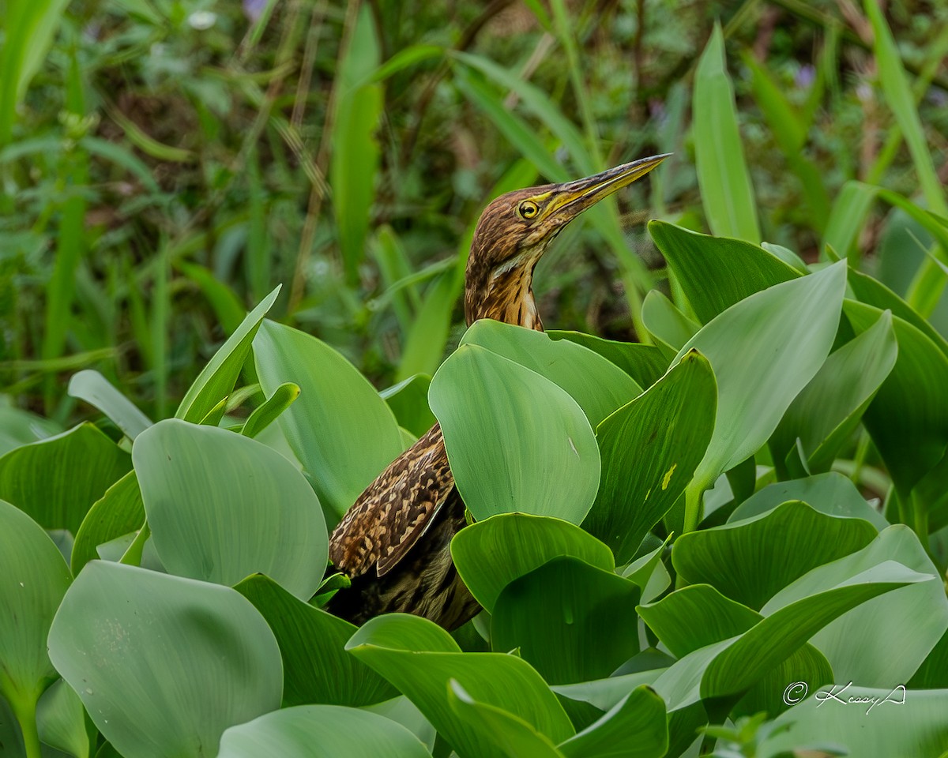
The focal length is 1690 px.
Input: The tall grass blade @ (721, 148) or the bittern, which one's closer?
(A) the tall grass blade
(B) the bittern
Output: B
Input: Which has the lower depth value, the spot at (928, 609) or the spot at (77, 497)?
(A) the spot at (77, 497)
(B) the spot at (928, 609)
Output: B
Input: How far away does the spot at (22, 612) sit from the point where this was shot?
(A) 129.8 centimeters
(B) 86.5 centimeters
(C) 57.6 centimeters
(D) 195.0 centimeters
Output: C
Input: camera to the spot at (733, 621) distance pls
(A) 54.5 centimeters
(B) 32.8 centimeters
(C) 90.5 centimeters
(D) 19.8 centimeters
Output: A
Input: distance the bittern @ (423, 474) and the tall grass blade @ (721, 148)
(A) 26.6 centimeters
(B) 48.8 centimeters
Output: A
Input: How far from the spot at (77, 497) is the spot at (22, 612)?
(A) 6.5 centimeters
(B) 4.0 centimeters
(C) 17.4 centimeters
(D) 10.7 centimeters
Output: D
